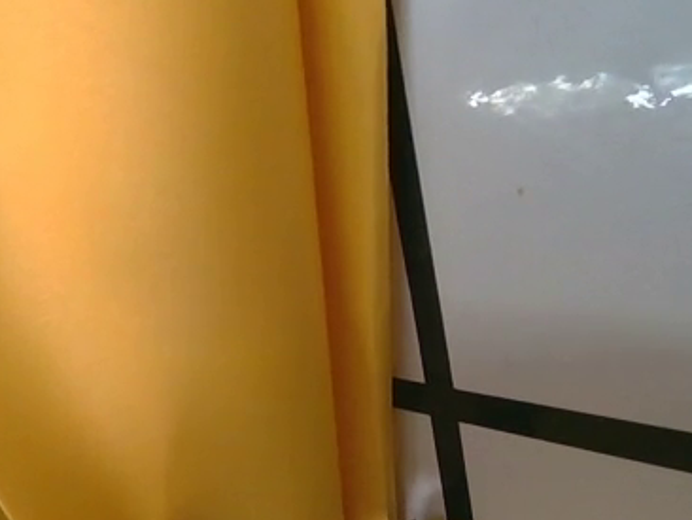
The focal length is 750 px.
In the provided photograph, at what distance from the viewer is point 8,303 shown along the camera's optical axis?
0.301 feet

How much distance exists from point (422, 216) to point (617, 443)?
0.029m

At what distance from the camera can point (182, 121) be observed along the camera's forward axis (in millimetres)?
76

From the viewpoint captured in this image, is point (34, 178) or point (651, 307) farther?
point (34, 178)

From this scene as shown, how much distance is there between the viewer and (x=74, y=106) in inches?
3.22

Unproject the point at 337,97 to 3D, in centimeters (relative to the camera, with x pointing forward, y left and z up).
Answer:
(7.5, 0.1, 1.6)

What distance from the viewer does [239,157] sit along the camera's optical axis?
0.076 meters

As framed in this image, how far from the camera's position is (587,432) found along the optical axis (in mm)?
73

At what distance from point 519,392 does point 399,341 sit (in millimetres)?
16

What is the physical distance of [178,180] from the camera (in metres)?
0.078

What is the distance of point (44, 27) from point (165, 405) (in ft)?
0.149

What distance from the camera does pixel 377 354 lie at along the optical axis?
83mm

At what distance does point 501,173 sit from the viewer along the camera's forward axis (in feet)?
0.236

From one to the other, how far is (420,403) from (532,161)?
0.032 m

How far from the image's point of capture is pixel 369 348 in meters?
0.082

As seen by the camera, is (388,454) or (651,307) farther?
(388,454)

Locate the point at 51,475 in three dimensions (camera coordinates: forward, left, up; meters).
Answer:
(0.095, 0.039, -0.029)

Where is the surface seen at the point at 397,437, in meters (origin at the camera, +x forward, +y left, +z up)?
(0.092, -0.006, -0.022)

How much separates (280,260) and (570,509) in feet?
0.128
